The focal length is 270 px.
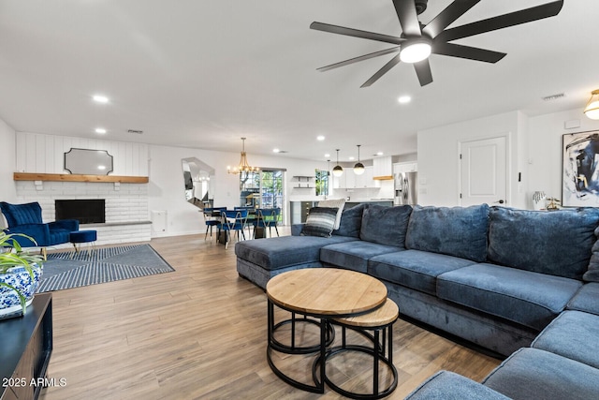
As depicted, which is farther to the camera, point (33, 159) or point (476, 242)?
point (33, 159)

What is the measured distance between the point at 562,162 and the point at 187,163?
26.8 feet

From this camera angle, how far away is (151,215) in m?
7.16

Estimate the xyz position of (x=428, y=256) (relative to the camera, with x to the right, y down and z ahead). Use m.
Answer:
(1.19, 0.52, 2.52)

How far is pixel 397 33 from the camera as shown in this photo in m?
2.28

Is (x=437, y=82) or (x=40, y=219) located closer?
(x=437, y=82)

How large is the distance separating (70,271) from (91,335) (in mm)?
2480

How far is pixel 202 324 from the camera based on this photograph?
7.55ft

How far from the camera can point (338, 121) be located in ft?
16.4

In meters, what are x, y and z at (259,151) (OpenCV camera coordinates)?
(-1.19, -1.45, 8.10)

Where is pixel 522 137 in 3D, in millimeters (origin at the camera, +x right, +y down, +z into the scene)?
(3848, -1081, 4684)

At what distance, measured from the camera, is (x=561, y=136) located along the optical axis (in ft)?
14.9

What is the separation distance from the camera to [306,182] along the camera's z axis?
10.2 m

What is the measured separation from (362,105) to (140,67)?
9.61 feet

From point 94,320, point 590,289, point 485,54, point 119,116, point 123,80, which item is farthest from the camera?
point 119,116

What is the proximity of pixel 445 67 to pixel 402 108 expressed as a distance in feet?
4.49

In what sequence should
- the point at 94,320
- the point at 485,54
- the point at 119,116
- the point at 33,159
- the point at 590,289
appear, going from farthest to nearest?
the point at 33,159
the point at 119,116
the point at 94,320
the point at 485,54
the point at 590,289

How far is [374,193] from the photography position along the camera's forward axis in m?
10.4

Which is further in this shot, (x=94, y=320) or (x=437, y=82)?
(x=437, y=82)

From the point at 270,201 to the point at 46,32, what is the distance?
7328mm

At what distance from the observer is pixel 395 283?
2396mm

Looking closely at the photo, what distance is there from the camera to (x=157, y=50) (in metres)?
2.51

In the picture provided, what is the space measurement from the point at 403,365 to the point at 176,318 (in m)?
1.90
